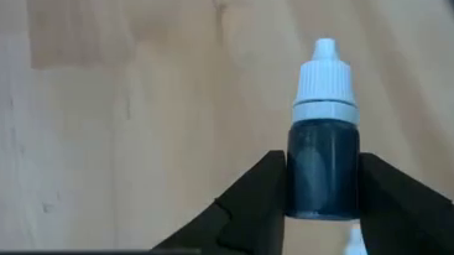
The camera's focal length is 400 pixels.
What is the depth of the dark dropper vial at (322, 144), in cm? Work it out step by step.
True span ≈ 4.8 cm
Edge pixels: (321, 218), (325, 38)
Span in the image = sqrt((325 - 321)^2 + (218 - 38)^2) = 180 px
Depth = focal length * true span / span in the image = 400 * 4.8 / 180 = 10.7 cm
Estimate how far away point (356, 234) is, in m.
0.179
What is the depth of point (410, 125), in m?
0.233
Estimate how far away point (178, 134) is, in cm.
18.1
